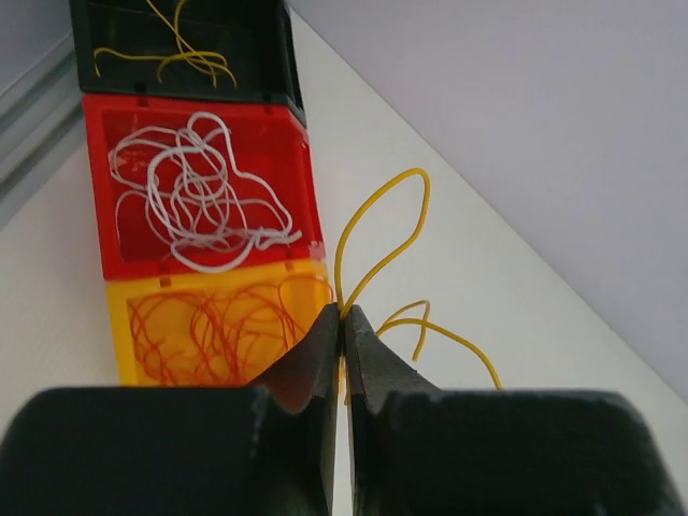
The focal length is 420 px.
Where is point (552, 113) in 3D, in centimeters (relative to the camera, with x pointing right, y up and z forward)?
(19.8, 14.5, 39.3)

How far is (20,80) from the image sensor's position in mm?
342

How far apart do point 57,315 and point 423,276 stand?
1.145 ft

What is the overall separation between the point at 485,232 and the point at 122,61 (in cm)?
43.2

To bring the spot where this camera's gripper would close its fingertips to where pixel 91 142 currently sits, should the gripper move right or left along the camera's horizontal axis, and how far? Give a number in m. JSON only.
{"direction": "left", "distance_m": 0.157}

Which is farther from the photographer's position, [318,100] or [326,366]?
[318,100]

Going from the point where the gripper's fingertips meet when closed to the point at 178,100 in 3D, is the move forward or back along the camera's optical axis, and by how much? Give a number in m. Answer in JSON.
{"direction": "forward", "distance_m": 0.145}

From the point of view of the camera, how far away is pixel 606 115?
1.212ft

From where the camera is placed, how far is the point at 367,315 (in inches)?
17.34

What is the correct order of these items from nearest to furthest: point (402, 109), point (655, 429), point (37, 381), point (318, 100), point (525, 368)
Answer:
1. point (37, 381)
2. point (318, 100)
3. point (402, 109)
4. point (525, 368)
5. point (655, 429)

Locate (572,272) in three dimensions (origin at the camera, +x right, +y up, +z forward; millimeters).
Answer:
(323, -8, 587)

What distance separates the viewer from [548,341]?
580 mm

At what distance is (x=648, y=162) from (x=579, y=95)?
0.320 ft

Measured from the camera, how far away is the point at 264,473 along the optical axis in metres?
0.035

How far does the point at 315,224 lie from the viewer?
373 millimetres

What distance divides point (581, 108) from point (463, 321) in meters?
0.256

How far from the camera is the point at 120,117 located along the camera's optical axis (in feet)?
0.924

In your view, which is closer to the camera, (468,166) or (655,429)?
(468,166)

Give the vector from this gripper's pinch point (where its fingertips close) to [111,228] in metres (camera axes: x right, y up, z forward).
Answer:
(-0.144, 0.041, 0.115)

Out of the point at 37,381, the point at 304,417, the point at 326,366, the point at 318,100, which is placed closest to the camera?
the point at 304,417

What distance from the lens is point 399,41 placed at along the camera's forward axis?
0.406 m

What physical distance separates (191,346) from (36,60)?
0.274m

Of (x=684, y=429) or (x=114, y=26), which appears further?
(x=684, y=429)

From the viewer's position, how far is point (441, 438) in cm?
3.1

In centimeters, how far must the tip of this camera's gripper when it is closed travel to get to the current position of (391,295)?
31.4

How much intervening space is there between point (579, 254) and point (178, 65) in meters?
0.515

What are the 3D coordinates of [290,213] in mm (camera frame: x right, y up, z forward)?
(-47, 48, 385)
